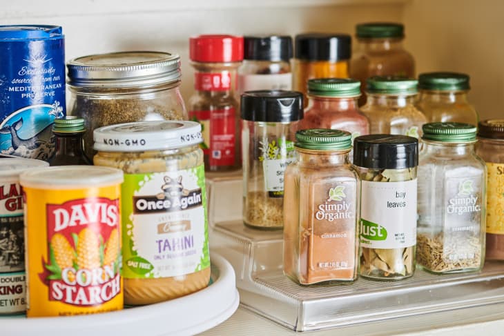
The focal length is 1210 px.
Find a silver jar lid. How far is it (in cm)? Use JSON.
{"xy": [124, 69], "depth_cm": 88.0}
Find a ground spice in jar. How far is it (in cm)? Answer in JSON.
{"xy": [321, 209], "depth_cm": 89.8}
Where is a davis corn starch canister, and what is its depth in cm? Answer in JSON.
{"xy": [73, 240], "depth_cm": 80.0}
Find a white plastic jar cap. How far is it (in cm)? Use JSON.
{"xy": [146, 136], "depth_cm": 82.1}
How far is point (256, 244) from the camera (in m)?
0.974
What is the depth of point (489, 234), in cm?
99.3
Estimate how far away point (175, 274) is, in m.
0.843
